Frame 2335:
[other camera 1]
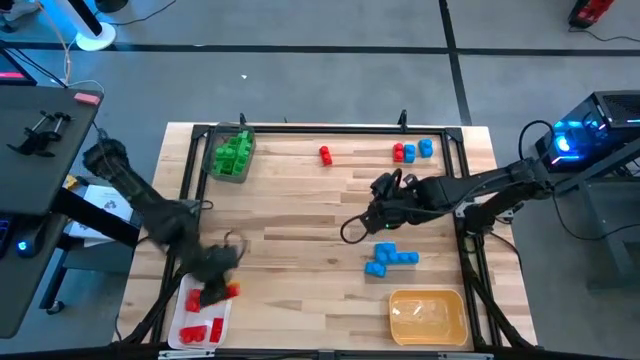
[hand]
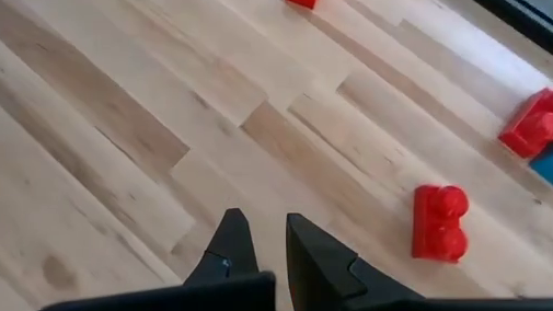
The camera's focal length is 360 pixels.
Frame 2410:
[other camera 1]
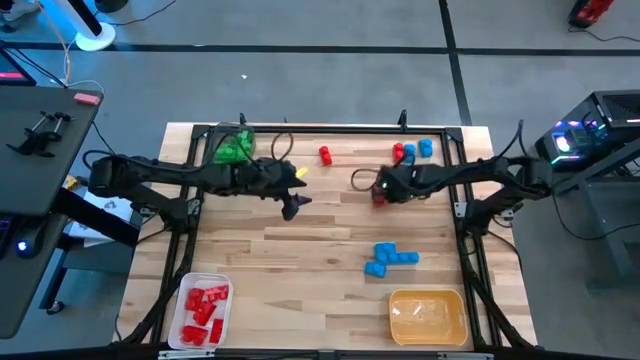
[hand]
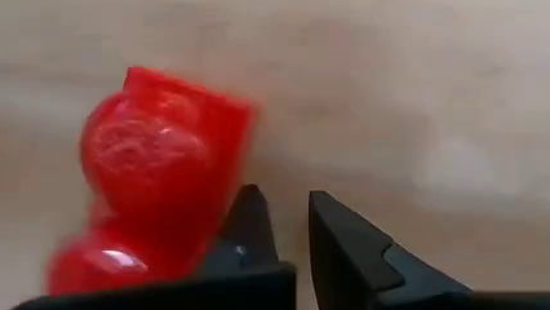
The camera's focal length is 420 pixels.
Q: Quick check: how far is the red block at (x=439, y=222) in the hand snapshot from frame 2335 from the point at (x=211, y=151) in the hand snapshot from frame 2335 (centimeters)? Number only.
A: 20.3
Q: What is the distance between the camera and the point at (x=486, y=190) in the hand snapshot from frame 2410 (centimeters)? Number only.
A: 11.3
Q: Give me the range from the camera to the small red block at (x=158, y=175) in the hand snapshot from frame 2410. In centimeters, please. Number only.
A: 9.0
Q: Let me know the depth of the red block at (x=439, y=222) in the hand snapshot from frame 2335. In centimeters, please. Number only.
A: 29.6
